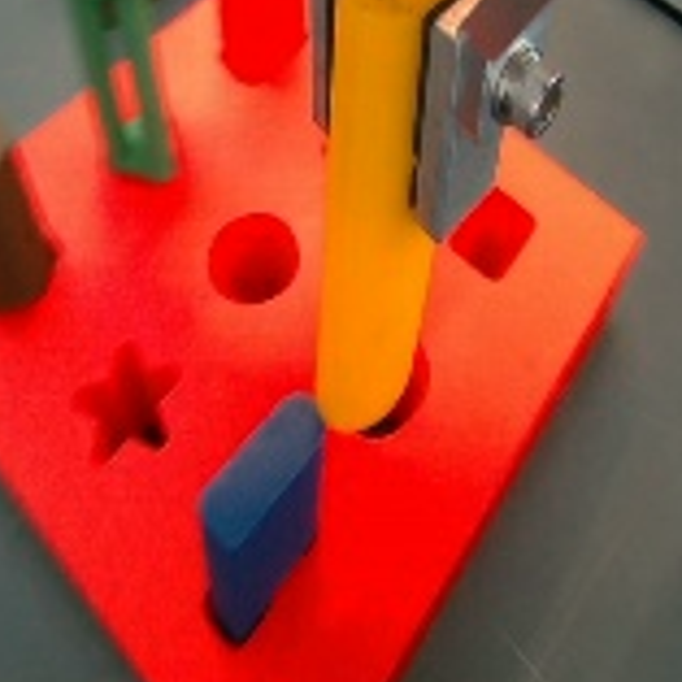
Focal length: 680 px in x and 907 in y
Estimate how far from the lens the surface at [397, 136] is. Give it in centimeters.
Its depth is about 12.4 centimeters.
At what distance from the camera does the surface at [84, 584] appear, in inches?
The camera is 8.7 inches from the surface at [84, 584].
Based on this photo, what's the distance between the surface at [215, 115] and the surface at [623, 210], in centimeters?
It's about 21.8 centimeters.
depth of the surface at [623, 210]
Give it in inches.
14.2 inches, roughly.
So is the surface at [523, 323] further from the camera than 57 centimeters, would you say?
No
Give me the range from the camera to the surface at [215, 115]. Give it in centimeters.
31.2 centimeters, roughly.
